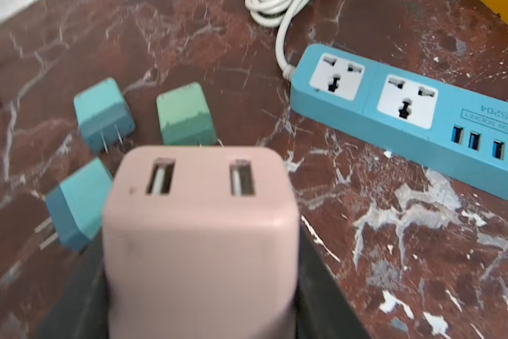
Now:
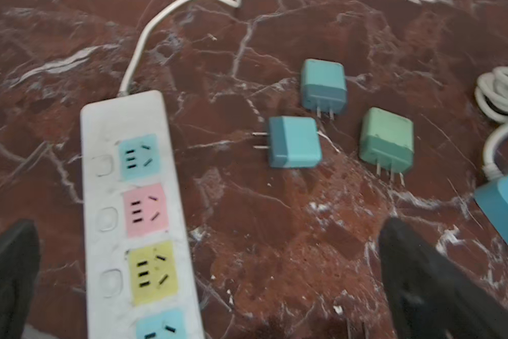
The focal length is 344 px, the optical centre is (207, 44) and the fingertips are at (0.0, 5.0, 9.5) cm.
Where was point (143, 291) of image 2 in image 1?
out of view
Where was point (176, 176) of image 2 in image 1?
out of view
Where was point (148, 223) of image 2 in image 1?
out of view
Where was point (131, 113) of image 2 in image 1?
out of view
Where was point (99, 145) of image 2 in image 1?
out of view
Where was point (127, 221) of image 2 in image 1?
out of view
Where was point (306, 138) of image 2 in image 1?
[93, 187]
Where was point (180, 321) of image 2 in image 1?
out of view
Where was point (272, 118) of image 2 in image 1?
[49, 195]
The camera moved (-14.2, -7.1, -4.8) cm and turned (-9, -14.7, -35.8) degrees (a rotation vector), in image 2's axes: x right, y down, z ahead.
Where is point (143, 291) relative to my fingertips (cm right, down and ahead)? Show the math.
Match in image 1: out of view, so can't triangulate
Estimated depth ≈ 25.4 cm
Right of the camera ≈ -4.7 cm
Down from the camera ≈ 17.1 cm
Offset = (right, down, depth) - fingertips = (-4.7, 17.1, 25.4) - (0.0, 5.0, 9.5) = (-4.7, 12.1, 15.9) cm
Would closing now pinch that exact spot? no
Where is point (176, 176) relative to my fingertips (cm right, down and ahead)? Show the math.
Match in image 1: out of view, so can't triangulate
Estimated depth ≈ 30.2 cm
Right of the camera ≈ -2.8 cm
Down from the camera ≈ 10.9 cm
Offset = (right, down, depth) - fingertips = (-2.8, 10.9, 30.2) - (0.0, 5.0, 9.5) = (-2.8, 5.9, 20.7) cm
Would closing now pinch that exact spot? no
